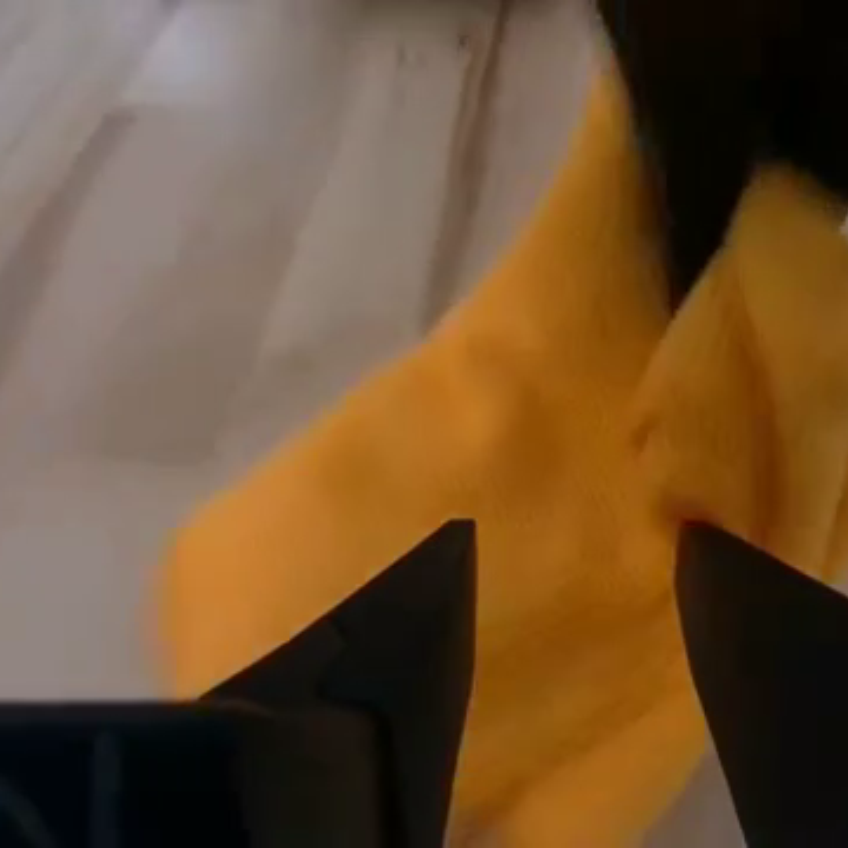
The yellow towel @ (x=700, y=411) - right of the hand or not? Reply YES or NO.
YES
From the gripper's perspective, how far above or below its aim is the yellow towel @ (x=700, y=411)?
0.020 m up
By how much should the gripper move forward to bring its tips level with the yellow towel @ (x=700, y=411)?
About 0.010 m
